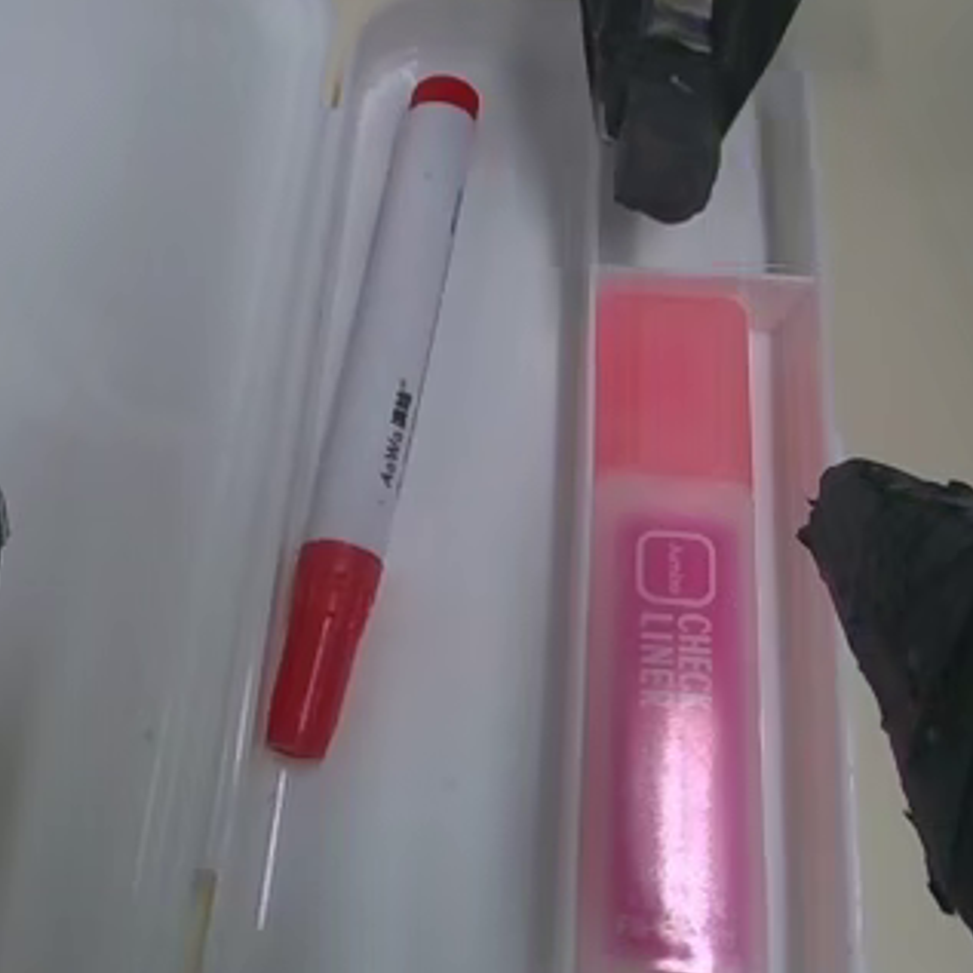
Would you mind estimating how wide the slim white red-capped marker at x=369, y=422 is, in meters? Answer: Best guess: 0.014 meters.
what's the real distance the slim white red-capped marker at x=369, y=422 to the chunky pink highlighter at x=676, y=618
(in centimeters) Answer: The distance is about 5.9 centimeters.
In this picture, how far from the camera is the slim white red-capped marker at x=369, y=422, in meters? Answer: Roughly 0.207 meters.
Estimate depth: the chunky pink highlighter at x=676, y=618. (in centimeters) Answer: 18.4 centimeters, roughly.
